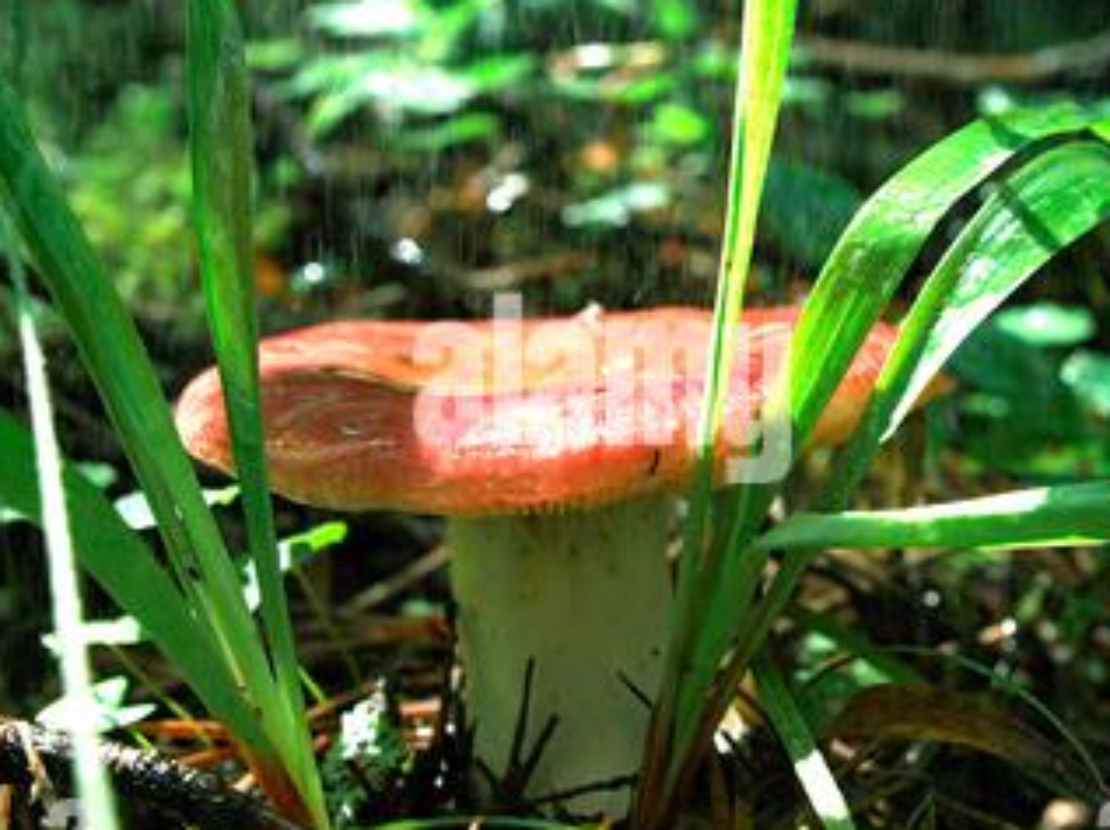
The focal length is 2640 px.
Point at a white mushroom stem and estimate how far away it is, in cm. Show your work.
Position in the image: (569, 639)
Endpoints: (562, 513), (569, 810)
Size in the image = sqrt((569 - 562)**2 + (810 - 513)**2) = 297 px
Real size ~ 4.3 cm
Depth = focal length * real size / size in the image = 2640 * 4.3 / 297 = 38.2 cm
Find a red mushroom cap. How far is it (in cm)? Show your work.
Position in the image: (505, 407)
Endpoints: (183, 429), (877, 372)
Size in the image = sqrt((877 - 183)**2 + (429 - 372)**2) = 696 px
Real size ~ 9.1 cm
Depth = focal length * real size / size in the image = 2640 * 9.1 / 696 = 34.5 cm
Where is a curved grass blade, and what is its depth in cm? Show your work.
Position in the image: (852, 306)
Endpoints: (677, 761), (1069, 110)
Size in the image = sqrt((1069 - 677)**2 + (761 - 110)**2) = 760 px
Real size ~ 9.7 cm
Depth = focal length * real size / size in the image = 2640 * 9.7 / 760 = 33.7 cm
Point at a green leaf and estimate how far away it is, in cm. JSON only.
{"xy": [92, 523], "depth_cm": 30.9}
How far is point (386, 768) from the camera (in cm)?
36.7
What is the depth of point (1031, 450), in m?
0.468
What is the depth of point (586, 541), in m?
0.378
